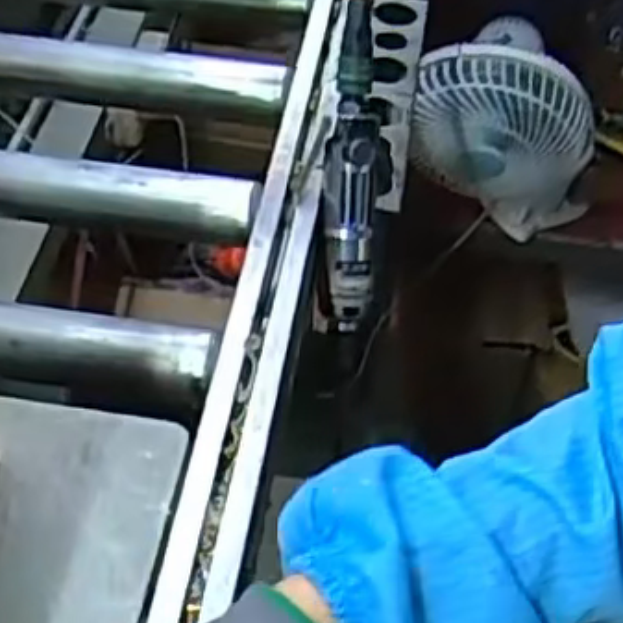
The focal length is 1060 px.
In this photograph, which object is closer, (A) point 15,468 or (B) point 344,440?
(A) point 15,468

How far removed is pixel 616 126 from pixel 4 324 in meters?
0.912

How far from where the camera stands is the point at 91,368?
0.655 metres

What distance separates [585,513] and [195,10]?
0.723m

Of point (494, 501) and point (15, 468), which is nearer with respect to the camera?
point (494, 501)

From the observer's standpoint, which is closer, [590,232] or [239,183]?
[239,183]

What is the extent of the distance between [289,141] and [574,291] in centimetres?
67.6

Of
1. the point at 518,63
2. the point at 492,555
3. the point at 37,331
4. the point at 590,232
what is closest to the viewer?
the point at 492,555

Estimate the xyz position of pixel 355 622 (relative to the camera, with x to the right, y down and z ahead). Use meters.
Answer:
(0.016, 0.112, 0.376)

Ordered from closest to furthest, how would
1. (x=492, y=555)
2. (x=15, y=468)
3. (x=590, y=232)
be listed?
(x=492, y=555) < (x=15, y=468) < (x=590, y=232)

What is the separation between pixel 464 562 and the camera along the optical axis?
1.264ft

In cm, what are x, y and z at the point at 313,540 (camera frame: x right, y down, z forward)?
(0.1, 8.8, 40.0)

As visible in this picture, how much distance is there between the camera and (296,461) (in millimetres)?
1361

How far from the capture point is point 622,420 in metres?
0.393

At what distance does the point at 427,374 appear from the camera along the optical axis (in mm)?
1414

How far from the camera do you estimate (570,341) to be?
140.0 cm

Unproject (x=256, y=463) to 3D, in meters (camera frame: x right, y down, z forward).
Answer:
(-0.031, 0.084, 0.581)

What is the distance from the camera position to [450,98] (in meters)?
1.065

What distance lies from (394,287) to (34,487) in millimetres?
823

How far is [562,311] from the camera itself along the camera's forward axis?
1381 millimetres

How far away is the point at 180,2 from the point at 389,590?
0.741 metres

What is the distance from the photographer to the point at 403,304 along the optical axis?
1.354 m

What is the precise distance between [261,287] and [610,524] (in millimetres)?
338
